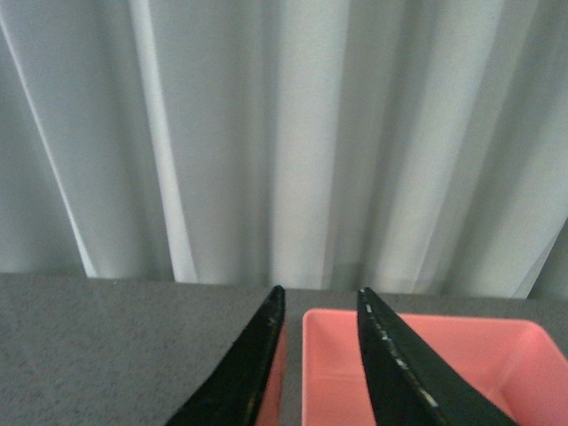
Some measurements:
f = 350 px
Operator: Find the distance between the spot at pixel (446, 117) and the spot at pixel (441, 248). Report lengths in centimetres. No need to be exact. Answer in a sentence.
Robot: distance from the spot at pixel (446, 117) to the spot at pixel (441, 248) is roughly 20 centimetres
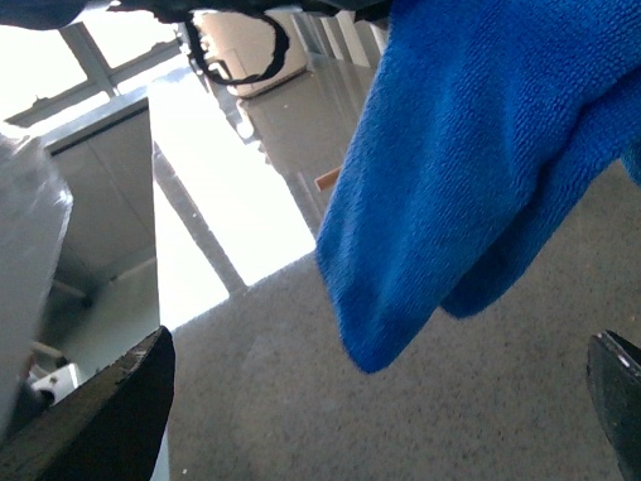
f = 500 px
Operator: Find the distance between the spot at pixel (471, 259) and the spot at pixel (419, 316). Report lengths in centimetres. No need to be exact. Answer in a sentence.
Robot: distance from the spot at pixel (471, 259) to the spot at pixel (419, 316) is roughly 4 centimetres
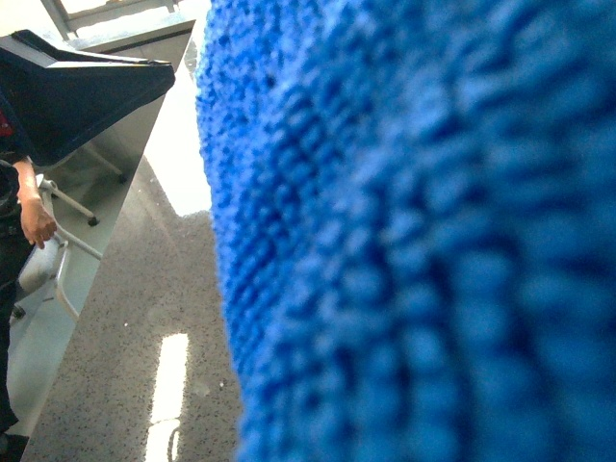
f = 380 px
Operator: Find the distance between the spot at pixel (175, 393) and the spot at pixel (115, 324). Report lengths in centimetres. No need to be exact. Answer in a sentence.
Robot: distance from the spot at pixel (175, 393) to the spot at pixel (115, 324) is roughly 14 centimetres
